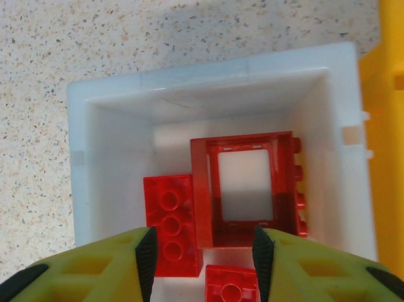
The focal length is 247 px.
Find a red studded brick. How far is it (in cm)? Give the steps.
Location: (169, 224)
Endpoints: (166, 176), (179, 277)
Size in the image = √((179 − 166)² + (277 − 176)²) = 102 px
Real size ≈ 6.3 cm
Depth = focal length × real size / size in the image = 247 × 6.3 / 102 = 15.3 cm
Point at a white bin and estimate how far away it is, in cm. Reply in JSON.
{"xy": [114, 107], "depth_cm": 11.7}
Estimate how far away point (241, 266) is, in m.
0.168
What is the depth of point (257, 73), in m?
0.095
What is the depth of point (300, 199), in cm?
13.8
